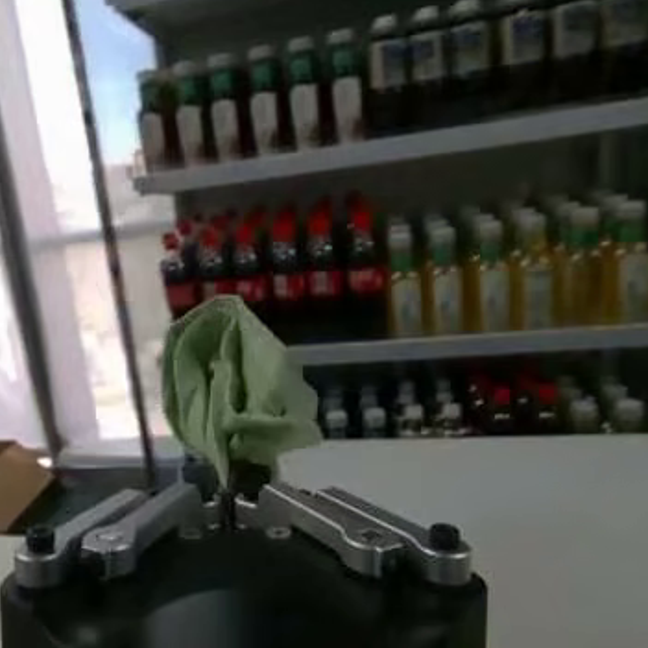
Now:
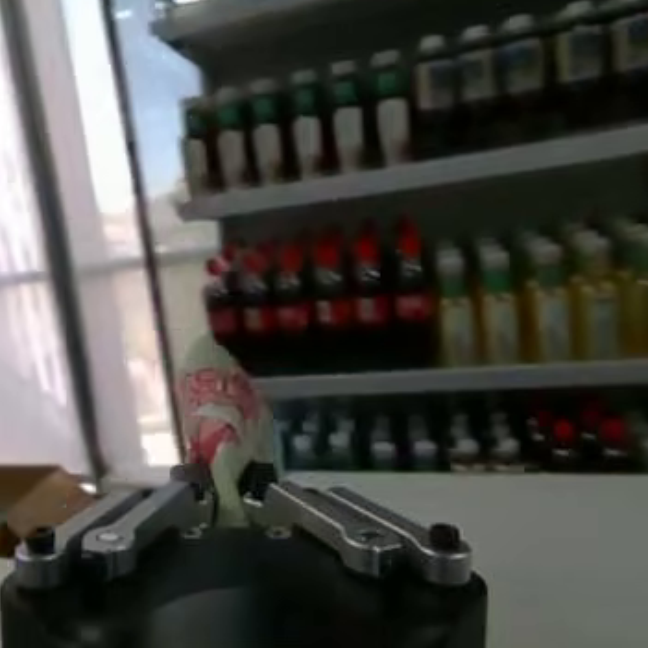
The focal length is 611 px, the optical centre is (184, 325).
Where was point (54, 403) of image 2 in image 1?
[4, 378]
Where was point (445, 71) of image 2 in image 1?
[397, 50]
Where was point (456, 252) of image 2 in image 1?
[406, 227]
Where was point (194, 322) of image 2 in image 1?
[150, 295]
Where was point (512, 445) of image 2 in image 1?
[455, 411]
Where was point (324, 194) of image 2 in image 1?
[280, 170]
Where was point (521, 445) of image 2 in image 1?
[463, 411]
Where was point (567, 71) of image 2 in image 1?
[510, 54]
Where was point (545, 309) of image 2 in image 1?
[487, 282]
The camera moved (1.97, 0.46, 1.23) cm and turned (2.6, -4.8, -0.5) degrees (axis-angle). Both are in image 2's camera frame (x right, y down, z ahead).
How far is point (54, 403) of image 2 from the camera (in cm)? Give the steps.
Match in image 1: (4, 378)
Lens distortion: small
Without the rotation = (4, 378) rotated by (-2.6, 4.8, 0.5) degrees = (57, 403)
Disparity in x = 57 - 54 = 3 px, too small to triangulate
Estimated depth ≈ 220.0 cm
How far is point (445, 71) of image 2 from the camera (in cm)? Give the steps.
Match in image 1: (397, 50)
Lens distortion: small
Without the rotation = (397, 50) rotated by (-2.6, 4.8, 0.5) degrees = (454, 76)
Disparity in x = 454 - 445 = 9 px, too small to triangulate
Estimated depth ≈ 101.2 cm
